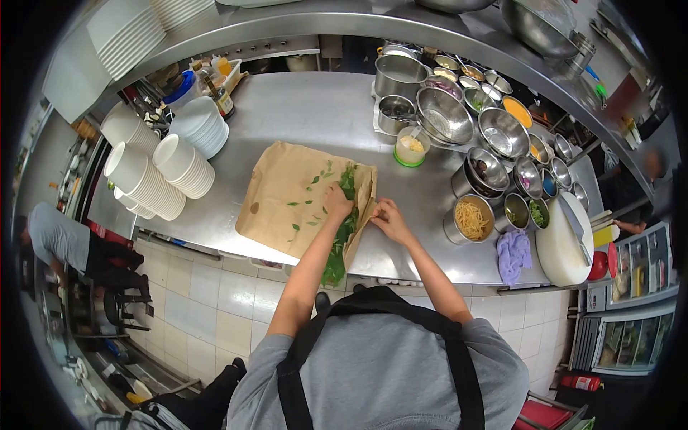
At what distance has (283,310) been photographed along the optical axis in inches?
13.61

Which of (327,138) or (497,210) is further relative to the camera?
(327,138)

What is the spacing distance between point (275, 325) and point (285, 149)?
0.538 meters

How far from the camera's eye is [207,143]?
593mm

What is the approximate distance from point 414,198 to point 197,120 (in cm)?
75.5

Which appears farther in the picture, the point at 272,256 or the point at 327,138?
the point at 327,138

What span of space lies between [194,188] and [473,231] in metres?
0.867

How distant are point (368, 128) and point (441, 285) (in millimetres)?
546

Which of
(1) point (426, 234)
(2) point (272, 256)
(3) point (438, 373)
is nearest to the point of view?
(3) point (438, 373)

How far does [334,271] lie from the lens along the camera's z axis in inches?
21.50

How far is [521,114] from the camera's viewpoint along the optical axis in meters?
0.658

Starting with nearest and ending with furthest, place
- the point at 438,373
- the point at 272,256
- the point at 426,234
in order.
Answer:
the point at 438,373 < the point at 272,256 < the point at 426,234

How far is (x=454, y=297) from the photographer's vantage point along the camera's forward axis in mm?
414

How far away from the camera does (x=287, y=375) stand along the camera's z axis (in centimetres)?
19.8

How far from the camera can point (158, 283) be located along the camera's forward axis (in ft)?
4.594

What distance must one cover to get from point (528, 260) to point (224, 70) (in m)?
1.454

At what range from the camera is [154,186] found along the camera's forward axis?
18.39 inches

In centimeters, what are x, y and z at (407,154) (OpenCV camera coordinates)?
(17.5, -20.0, 64.7)

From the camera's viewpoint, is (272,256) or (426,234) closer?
(272,256)

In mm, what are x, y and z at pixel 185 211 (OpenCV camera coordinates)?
(-599, -28, 634)

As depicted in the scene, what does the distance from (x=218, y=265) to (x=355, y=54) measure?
185.5 centimetres

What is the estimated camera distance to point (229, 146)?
0.723 metres

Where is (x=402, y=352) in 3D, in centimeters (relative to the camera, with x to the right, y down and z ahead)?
(5.7, 14.8, 20.8)
